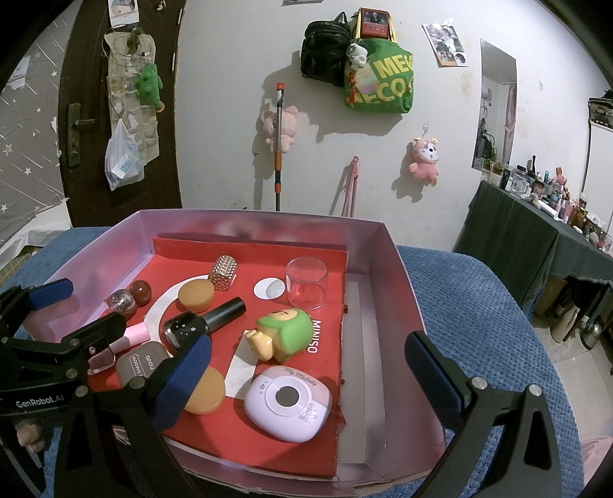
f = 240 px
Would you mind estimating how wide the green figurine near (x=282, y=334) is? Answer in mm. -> 32 millimetres.
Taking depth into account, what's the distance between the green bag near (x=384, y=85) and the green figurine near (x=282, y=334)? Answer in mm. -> 1081 millimetres.
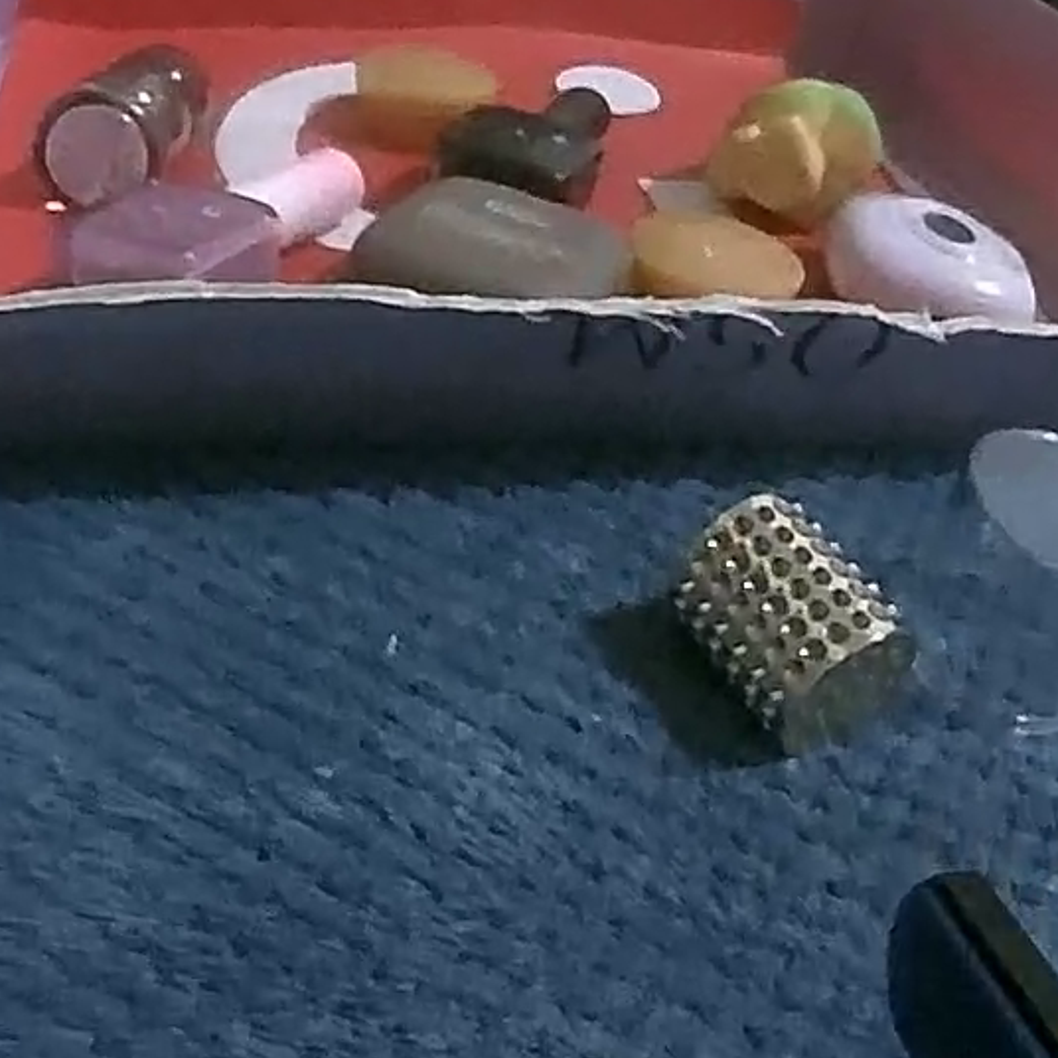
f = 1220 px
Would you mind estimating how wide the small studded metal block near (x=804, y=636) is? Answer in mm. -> 24 millimetres.
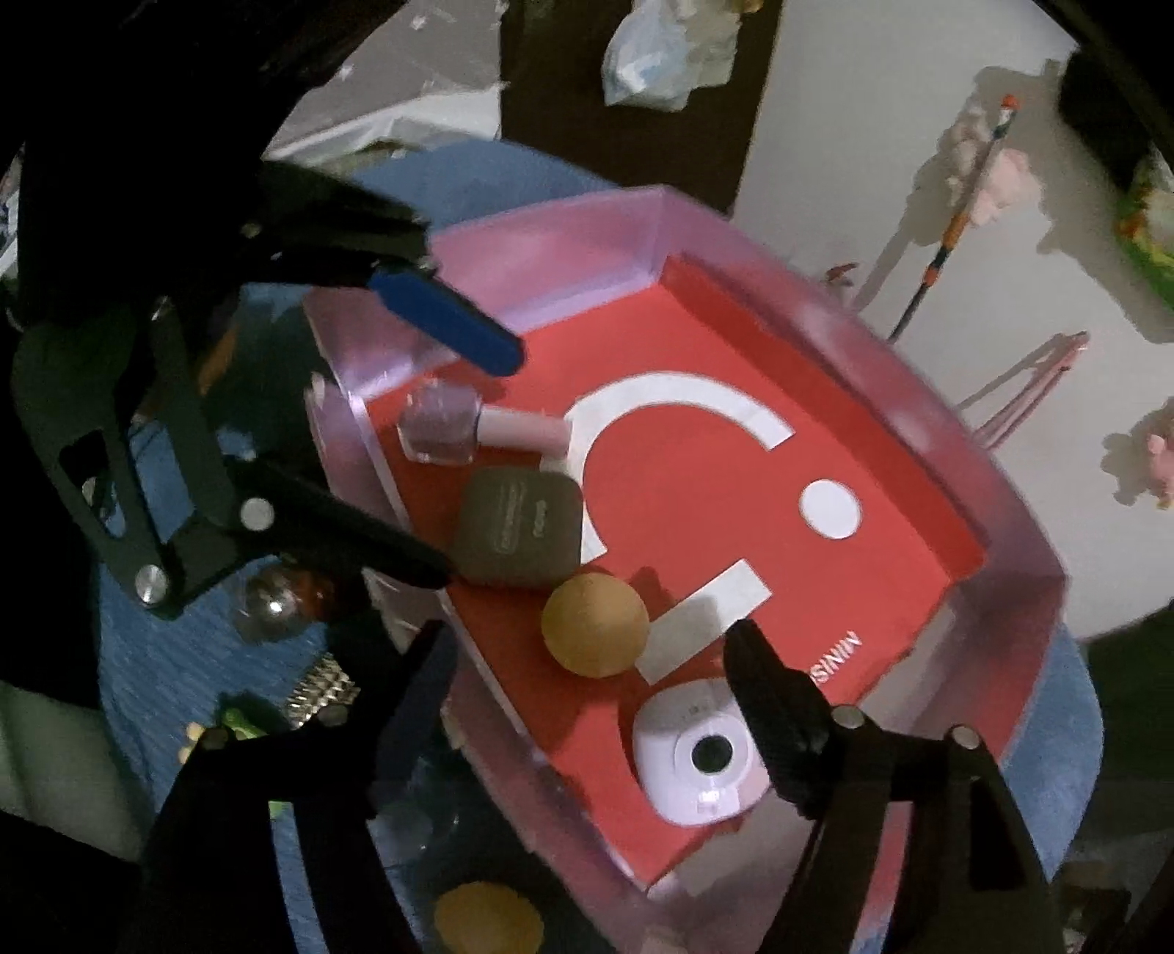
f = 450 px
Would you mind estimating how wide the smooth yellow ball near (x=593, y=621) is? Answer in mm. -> 38 millimetres.
